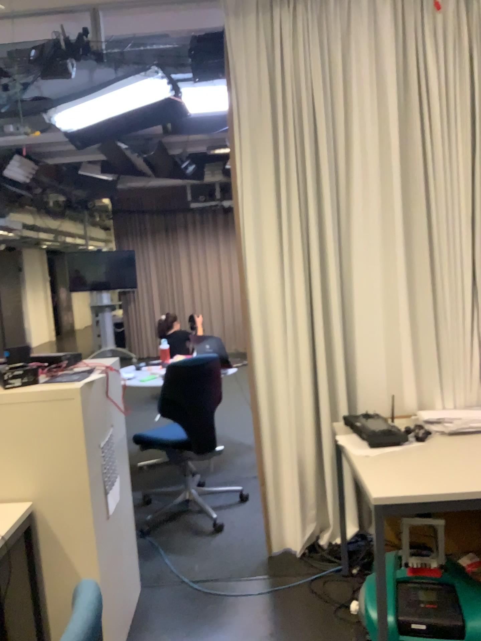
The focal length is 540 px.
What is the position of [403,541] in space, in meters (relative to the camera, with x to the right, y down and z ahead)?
(0.64, 0.88, 2.13)

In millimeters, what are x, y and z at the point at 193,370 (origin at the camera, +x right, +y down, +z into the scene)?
(-275, 295, 3043)

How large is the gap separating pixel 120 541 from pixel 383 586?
1.09 m

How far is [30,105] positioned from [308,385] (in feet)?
6.64

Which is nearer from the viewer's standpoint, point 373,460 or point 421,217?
point 373,460

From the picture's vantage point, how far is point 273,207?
8.45 feet

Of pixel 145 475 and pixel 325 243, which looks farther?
pixel 145 475

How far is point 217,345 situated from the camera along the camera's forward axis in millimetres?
3477

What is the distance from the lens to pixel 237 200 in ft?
8.46

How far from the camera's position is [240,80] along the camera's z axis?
251 cm

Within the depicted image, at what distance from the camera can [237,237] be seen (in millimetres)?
2607

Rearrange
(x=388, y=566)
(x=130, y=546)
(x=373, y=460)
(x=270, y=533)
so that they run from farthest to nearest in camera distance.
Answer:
(x=270, y=533) → (x=130, y=546) → (x=373, y=460) → (x=388, y=566)

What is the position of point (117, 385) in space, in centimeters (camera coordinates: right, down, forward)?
(-52, 28, 226)

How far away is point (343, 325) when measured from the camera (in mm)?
2641

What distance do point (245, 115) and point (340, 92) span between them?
0.46m

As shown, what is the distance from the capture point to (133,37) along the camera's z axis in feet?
9.45

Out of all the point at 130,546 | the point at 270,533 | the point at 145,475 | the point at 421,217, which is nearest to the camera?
the point at 130,546

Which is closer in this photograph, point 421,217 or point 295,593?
point 295,593

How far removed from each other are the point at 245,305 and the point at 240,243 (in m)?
0.30

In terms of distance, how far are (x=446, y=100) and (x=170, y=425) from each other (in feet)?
7.44

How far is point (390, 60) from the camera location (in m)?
2.51

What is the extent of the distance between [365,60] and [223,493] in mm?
2622

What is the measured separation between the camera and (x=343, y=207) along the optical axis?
261 cm
